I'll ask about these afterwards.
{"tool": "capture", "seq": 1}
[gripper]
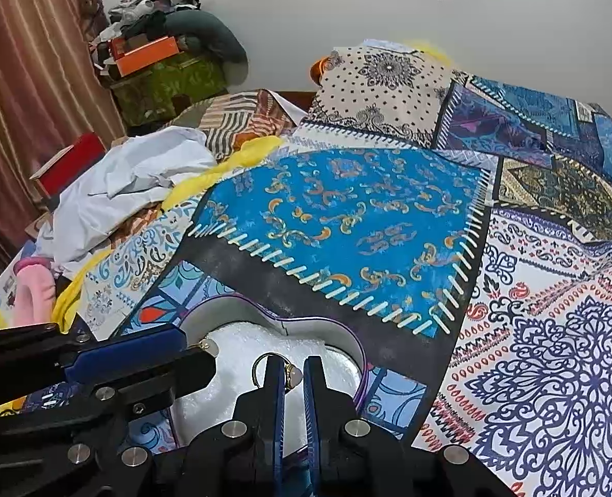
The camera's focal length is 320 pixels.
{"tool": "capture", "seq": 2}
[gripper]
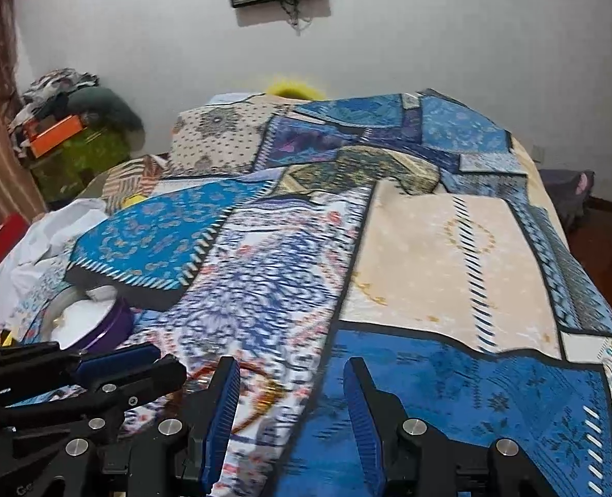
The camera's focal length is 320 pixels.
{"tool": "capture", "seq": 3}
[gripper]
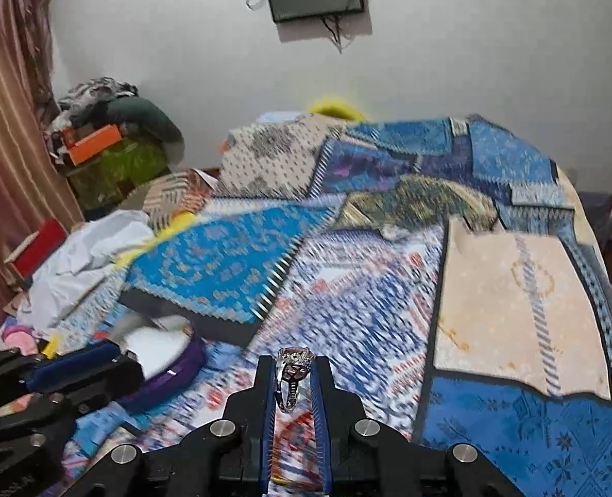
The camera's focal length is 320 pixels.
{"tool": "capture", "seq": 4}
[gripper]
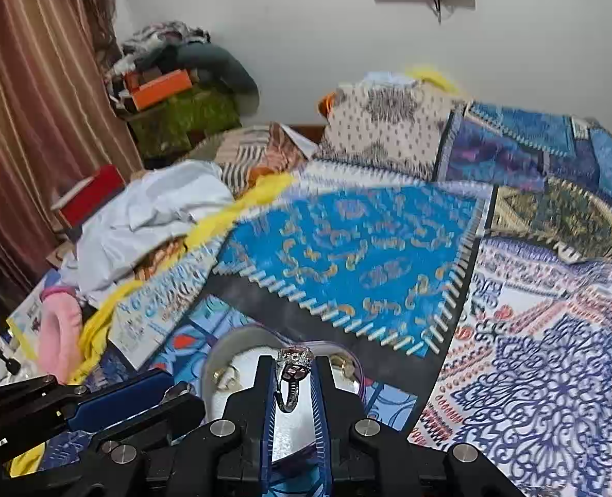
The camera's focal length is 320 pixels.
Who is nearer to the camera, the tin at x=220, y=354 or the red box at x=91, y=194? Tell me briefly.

Should be the tin.

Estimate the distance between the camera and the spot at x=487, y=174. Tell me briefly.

I'd estimate 48.7 cm.

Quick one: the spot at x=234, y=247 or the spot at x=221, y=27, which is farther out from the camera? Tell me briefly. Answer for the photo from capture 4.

The spot at x=221, y=27 sits farther back.

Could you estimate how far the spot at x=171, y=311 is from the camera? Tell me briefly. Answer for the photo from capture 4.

It's about 30.1 cm away.

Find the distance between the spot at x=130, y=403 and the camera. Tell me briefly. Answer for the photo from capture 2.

Maybe 11.6 cm.

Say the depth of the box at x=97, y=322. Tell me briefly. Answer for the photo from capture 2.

Approximately 24.1 cm.

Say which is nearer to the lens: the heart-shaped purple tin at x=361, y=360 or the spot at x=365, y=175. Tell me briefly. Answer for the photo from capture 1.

It's the heart-shaped purple tin at x=361, y=360.

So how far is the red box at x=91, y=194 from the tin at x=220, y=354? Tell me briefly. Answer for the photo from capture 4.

I get 107.3 cm.

